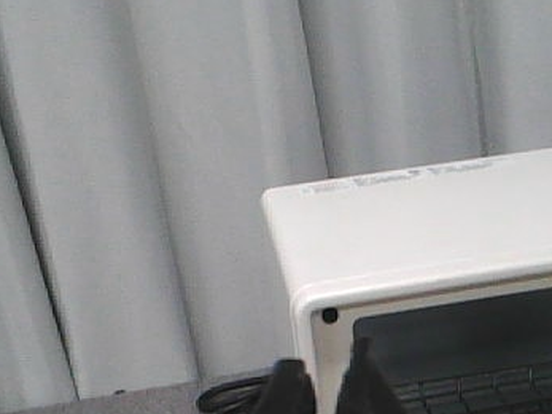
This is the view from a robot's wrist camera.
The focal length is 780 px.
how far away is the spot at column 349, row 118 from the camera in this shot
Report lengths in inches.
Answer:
Roughly 27.2 inches.
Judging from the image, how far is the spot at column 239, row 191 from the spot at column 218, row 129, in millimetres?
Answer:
The distance is about 57 millimetres.
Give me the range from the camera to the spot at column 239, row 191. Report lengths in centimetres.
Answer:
It's roughly 68.9 centimetres from the lens.
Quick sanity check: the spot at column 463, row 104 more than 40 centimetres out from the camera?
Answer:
Yes
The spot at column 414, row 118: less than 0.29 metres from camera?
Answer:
No
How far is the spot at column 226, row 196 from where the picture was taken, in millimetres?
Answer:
694 millimetres.
